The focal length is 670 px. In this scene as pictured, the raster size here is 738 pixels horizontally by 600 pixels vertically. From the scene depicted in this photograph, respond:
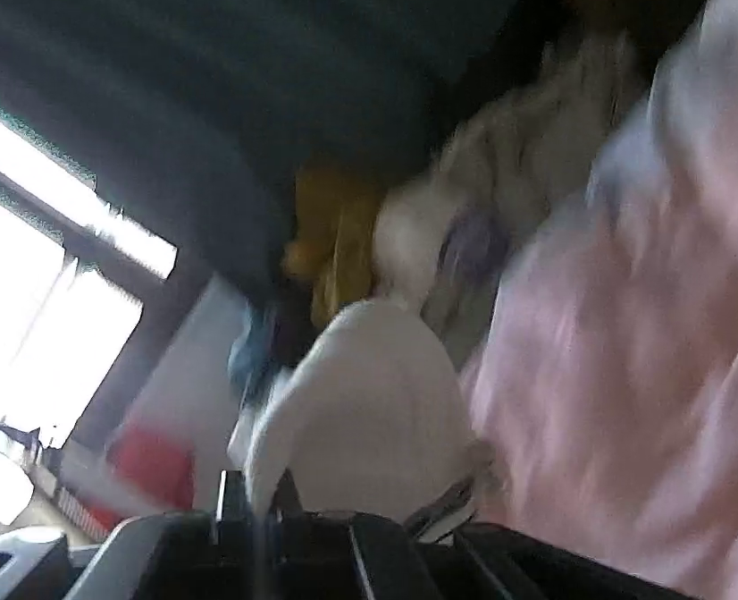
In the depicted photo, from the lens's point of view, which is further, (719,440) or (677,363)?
(677,363)

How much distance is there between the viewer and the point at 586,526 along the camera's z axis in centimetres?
30.0

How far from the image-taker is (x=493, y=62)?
1.436 m

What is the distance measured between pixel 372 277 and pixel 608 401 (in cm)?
76.4

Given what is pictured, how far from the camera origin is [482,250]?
966mm

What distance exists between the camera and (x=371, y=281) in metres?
1.077

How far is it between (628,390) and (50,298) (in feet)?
5.500

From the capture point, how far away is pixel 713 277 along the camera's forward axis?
313 millimetres

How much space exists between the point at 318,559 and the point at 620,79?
1.113 m

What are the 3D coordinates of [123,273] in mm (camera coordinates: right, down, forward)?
(-636, -74, 1654)

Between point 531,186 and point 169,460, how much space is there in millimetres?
1026

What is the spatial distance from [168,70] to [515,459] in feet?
4.275

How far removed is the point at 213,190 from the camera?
1.371m

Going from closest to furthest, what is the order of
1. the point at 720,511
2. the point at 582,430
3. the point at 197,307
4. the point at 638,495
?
the point at 720,511 → the point at 638,495 → the point at 582,430 → the point at 197,307

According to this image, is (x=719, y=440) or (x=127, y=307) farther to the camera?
(x=127, y=307)

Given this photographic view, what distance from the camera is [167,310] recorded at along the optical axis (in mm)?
1633

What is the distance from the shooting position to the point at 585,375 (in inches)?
13.81

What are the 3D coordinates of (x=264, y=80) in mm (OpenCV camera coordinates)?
(-224, -497, 1430)

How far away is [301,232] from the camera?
4.003 ft

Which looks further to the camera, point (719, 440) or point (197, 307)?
point (197, 307)

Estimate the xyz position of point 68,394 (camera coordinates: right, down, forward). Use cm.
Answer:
(-82.8, 26.1, 169.8)

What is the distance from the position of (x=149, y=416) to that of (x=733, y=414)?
4.895 feet

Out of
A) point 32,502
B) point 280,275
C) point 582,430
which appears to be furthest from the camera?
point 280,275
